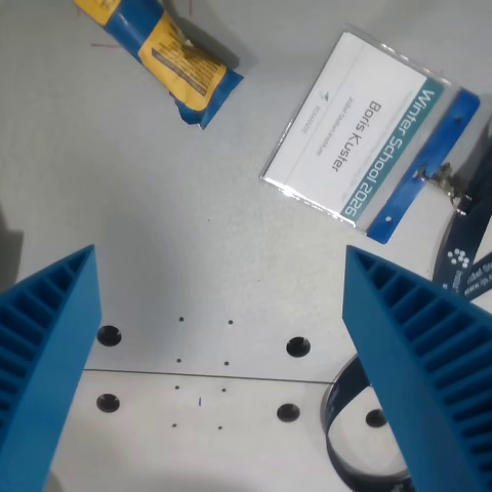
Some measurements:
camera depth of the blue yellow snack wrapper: 35 centimetres.
